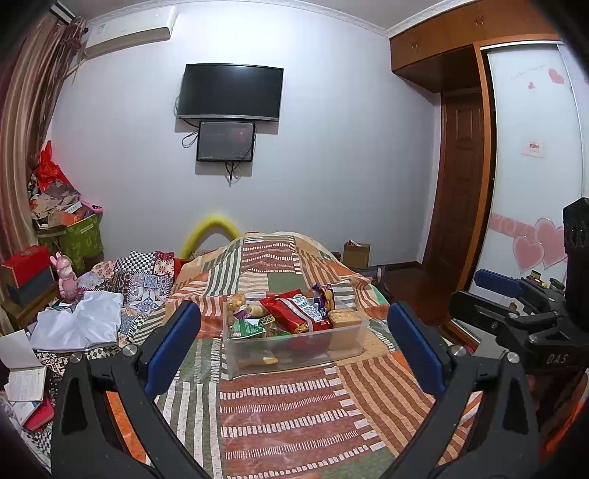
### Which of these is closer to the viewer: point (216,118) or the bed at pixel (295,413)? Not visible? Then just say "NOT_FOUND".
I'd say the bed at pixel (295,413).

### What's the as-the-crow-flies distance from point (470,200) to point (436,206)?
0.47 m

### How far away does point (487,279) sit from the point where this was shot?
Roughly 0.17 m from the viewpoint.

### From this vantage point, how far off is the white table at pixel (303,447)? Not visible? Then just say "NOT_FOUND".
NOT_FOUND

